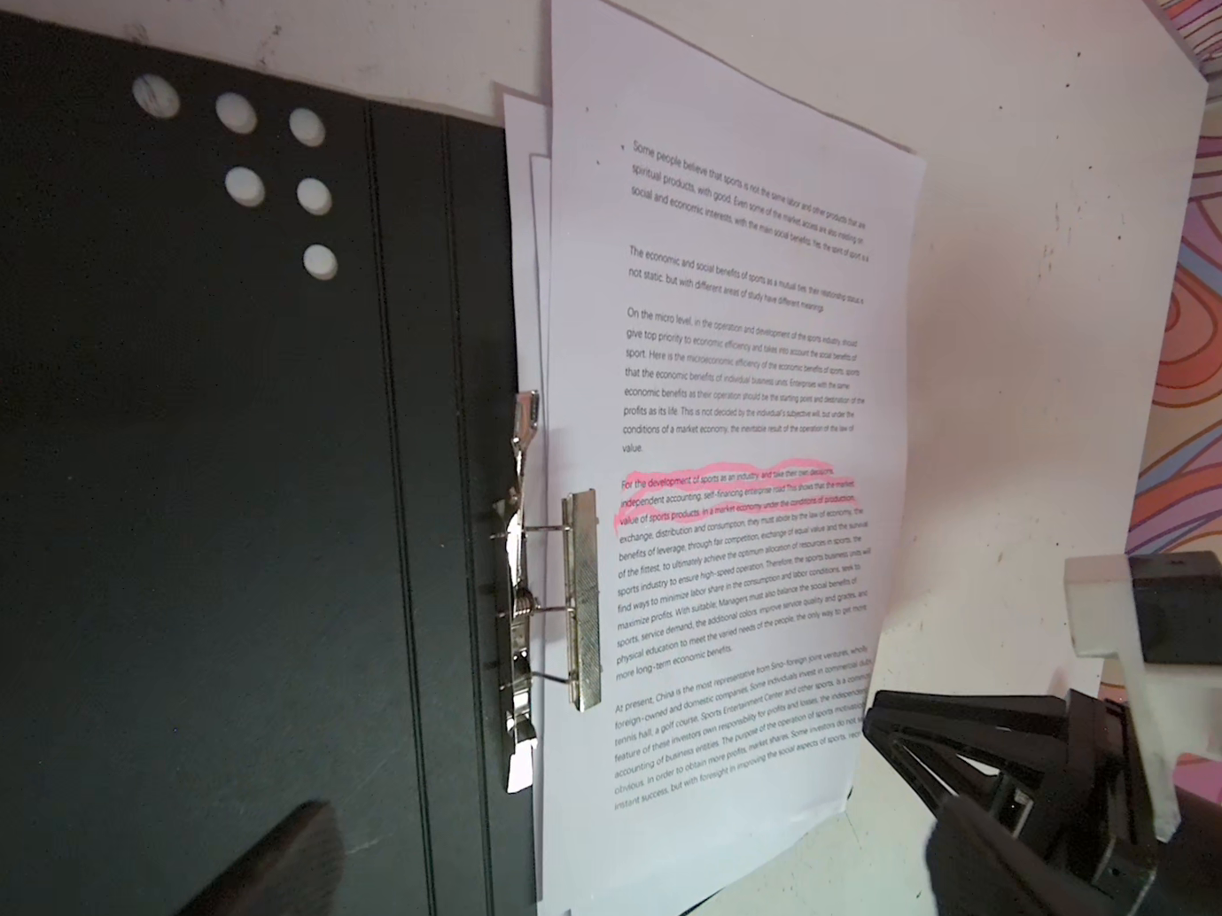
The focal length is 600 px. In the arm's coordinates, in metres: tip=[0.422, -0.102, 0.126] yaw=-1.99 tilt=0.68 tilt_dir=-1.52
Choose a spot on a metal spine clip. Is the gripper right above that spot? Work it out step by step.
Metal spine clip: at (575, 524)
Where the gripper would land: (403, 628)
Gap right in the picture ≈ 0.047 m
Gap up in the picture ≈ 0.029 m
Picture right, in the arm's axes = (cos(yaw), sin(yaw)) = (cos(-1.99), sin(-1.99)) = (-0.407, -0.913)
Picture up, in the arm's axes = (-sin(yaw), cos(yaw)) = (0.913, -0.407)
Move = gap right × picture right + gap up × picture up = 0.047 × (-0.407, -0.913) + 0.029 × (0.913, -0.407) = (0.007, -0.055) m
Goal = tip + move = (0.422, -0.102) + (0.007, -0.055) = (0.429, -0.157) m
Distance to move = √(0.007² + (-0.055)²) = 0.055 m
Lined up (within 0.02 m)? 0.055 ≥ 0.02, so no
